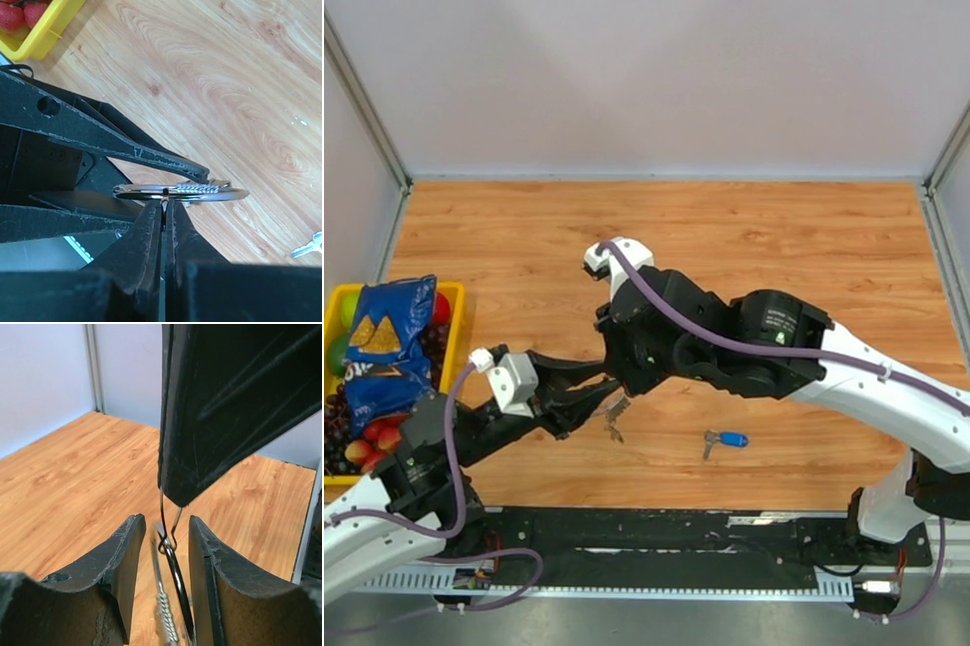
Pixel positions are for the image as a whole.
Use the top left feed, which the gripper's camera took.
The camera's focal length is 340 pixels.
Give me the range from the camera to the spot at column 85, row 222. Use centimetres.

15.5 cm

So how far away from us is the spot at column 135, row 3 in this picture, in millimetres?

479 mm

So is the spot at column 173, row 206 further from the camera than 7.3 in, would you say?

no

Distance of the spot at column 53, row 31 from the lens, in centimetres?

48.2 cm

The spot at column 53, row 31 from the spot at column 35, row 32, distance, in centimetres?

4.1 cm

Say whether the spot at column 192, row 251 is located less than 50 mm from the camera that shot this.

no

